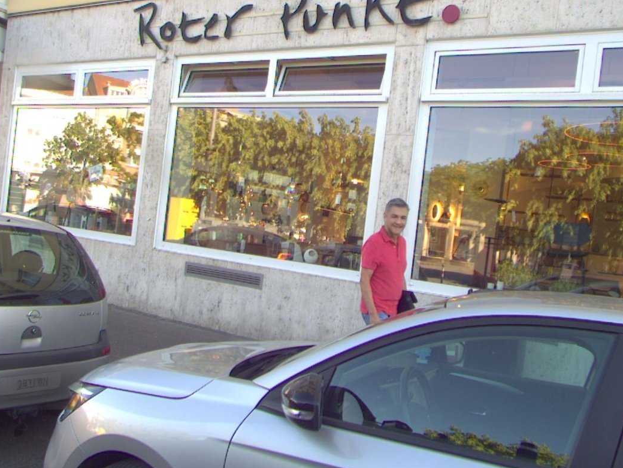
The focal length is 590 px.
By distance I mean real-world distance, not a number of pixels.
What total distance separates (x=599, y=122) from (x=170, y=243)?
5.53 m

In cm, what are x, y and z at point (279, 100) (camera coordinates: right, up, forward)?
(-40, 157, 727)

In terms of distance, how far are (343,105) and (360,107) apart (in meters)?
0.23

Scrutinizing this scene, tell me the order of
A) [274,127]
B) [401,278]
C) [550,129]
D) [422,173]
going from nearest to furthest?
[401,278] → [422,173] → [550,129] → [274,127]

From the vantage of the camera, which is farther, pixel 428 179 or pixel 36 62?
pixel 36 62

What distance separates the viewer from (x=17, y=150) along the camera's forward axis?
10054 millimetres

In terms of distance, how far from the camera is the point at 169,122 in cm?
820

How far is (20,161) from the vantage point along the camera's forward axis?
10118mm

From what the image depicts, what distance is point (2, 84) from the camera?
11908 millimetres

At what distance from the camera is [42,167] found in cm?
1060

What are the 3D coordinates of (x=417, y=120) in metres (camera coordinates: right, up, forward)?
(1.15, 1.17, 6.44)

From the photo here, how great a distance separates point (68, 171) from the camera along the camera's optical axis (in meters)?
9.52

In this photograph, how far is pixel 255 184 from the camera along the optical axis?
29.8 metres

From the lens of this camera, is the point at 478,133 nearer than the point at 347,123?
Yes

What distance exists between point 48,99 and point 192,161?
113 inches

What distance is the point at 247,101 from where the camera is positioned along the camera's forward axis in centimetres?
753

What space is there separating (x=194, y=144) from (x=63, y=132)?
3.73 m

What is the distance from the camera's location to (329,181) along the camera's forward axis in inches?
489

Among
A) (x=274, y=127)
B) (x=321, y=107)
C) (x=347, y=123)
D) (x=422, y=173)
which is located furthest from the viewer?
(x=274, y=127)

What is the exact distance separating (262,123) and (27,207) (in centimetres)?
672

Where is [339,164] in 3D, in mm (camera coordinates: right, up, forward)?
(589, 1432, 12703)

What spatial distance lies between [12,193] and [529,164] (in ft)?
37.8

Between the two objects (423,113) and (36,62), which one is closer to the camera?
(423,113)
